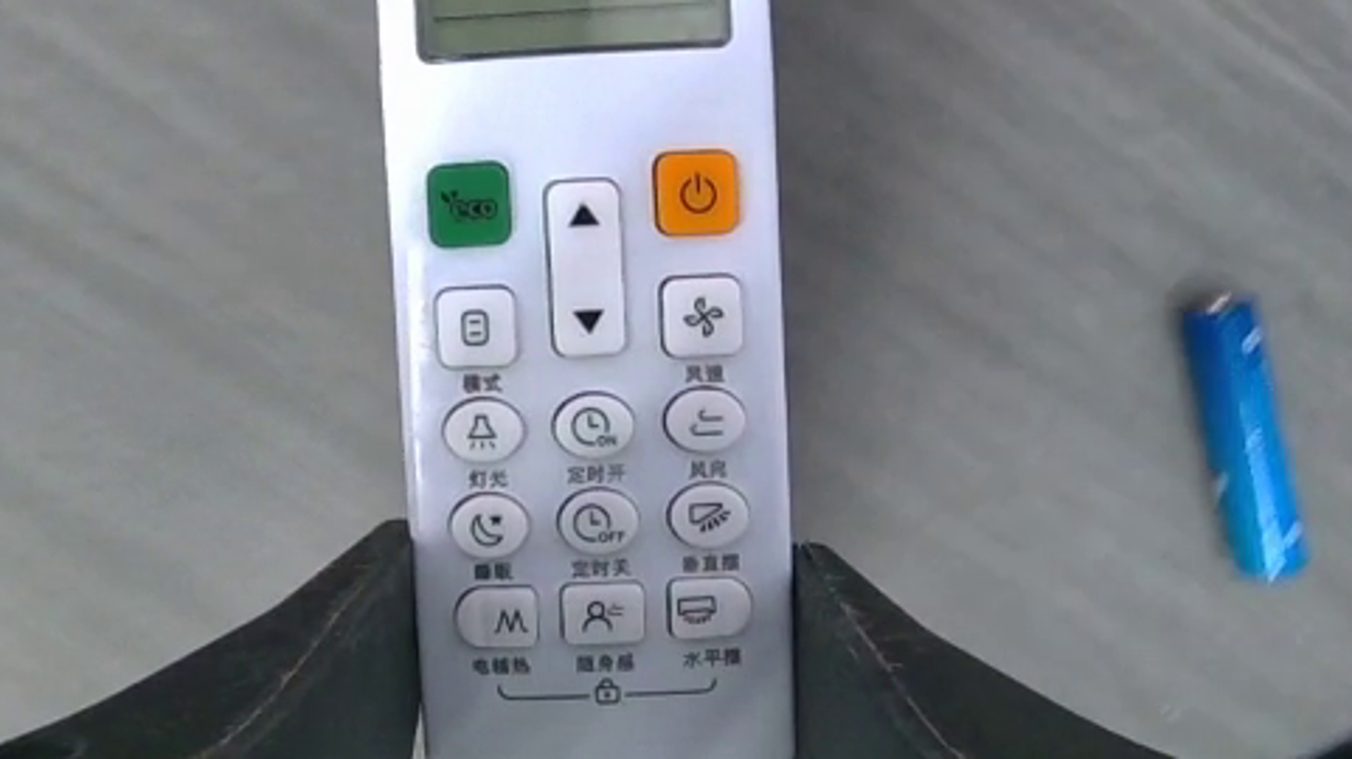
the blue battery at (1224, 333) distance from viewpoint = 15.8cm.
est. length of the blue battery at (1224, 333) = 4.4cm.
